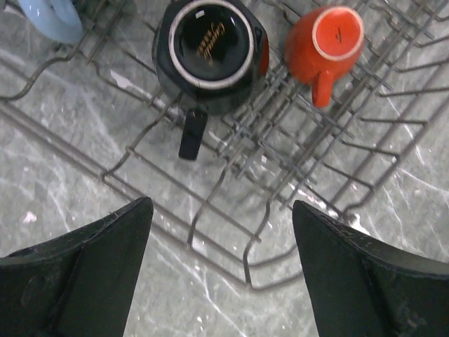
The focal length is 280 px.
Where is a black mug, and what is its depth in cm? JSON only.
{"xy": [209, 52], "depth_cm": 15.2}
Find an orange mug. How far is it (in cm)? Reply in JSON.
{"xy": [325, 42], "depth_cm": 20.5}
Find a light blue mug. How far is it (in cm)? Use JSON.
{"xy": [55, 17], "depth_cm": 19.3}
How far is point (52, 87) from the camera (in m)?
0.27
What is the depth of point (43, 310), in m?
0.07
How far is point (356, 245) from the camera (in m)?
0.09
